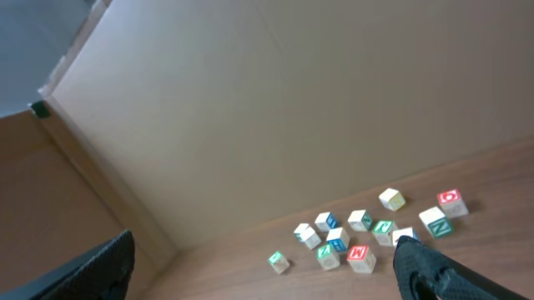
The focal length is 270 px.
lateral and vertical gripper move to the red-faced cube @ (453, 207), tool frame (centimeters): 29.2 right; 18.3 down
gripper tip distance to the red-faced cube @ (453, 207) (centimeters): 43.9
